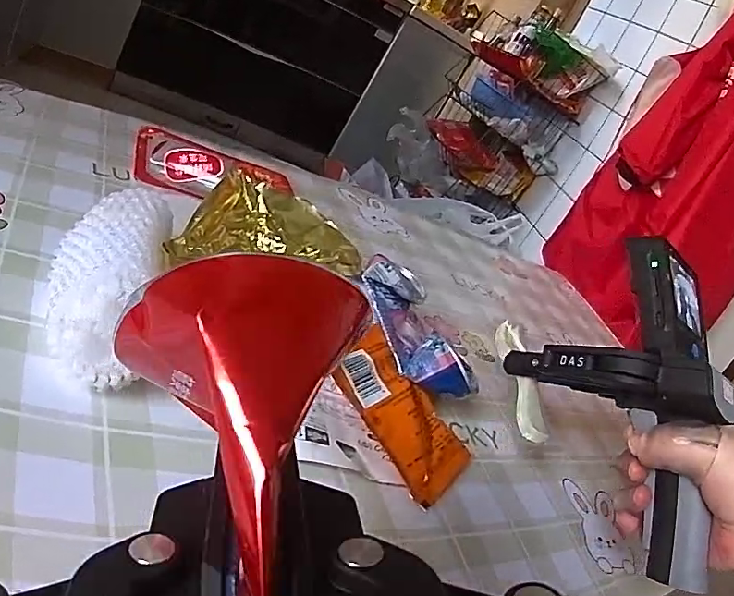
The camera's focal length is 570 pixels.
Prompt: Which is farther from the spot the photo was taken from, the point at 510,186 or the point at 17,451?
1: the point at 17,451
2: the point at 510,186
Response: 2

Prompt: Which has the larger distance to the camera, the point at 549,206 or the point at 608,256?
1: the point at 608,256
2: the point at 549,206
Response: 2

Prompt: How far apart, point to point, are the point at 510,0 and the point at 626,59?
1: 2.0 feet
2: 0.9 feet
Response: 1

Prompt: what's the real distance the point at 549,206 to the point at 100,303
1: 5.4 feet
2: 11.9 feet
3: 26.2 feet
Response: 1

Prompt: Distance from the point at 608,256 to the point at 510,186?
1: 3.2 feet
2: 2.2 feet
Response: 2

